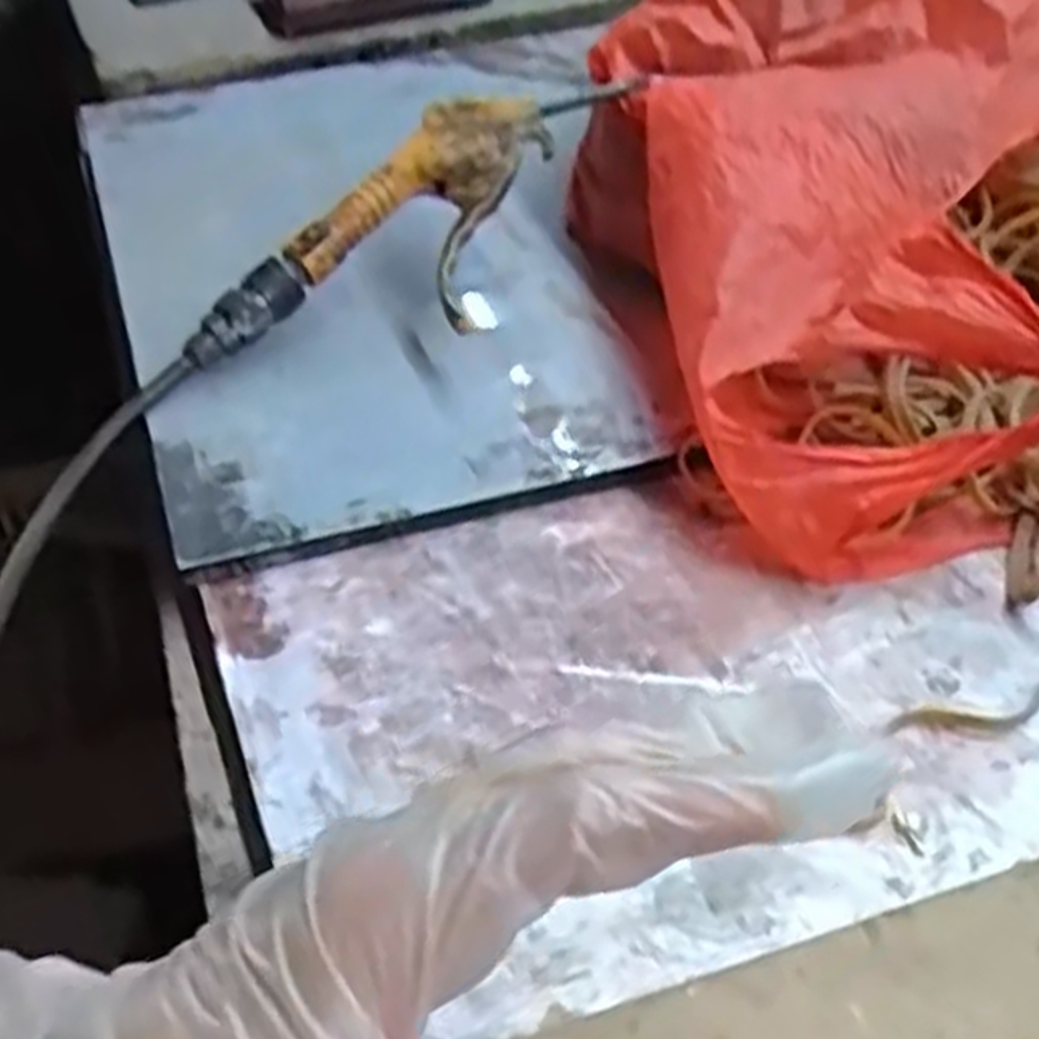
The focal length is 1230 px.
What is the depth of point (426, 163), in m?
0.55
